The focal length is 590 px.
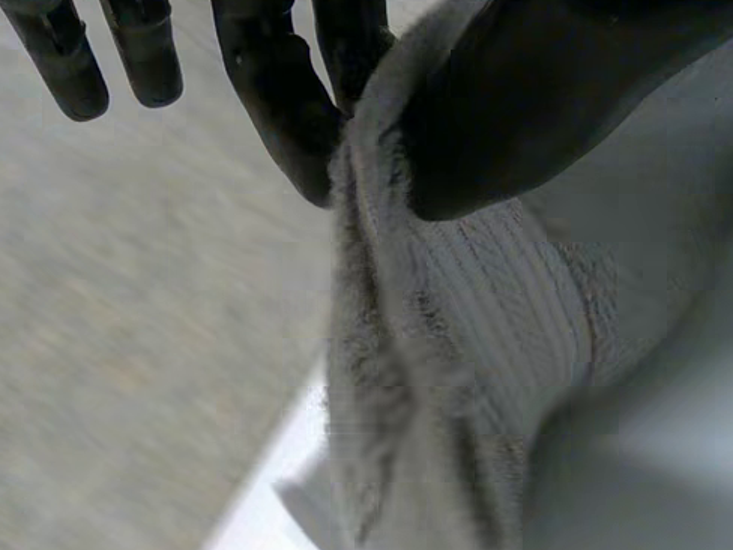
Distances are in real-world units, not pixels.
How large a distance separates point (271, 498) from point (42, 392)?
0.716 ft

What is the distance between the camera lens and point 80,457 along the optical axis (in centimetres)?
49.8

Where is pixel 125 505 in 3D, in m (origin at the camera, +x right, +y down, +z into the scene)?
(-0.213, 0.204, 0.508)

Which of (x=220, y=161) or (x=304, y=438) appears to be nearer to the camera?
(x=304, y=438)

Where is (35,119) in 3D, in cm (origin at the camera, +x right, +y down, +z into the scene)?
(-30.0, -14.1, 51.3)

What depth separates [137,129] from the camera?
0.55 metres

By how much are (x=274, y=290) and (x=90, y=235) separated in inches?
6.99

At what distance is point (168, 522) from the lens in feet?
1.71

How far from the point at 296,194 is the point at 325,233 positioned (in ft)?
0.16

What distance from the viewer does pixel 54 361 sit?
0.50 m

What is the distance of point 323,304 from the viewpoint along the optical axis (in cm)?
60.0

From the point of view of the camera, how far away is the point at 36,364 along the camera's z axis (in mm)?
492

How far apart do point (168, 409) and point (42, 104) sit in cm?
30.2

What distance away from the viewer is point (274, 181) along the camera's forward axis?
594 millimetres

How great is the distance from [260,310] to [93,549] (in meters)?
0.25

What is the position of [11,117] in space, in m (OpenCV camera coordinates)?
(-0.318, -0.141, 0.505)

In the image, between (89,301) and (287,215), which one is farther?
(287,215)

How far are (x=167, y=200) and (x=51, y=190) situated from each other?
101 mm

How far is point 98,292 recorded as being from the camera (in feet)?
1.70

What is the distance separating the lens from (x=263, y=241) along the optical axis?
583 mm
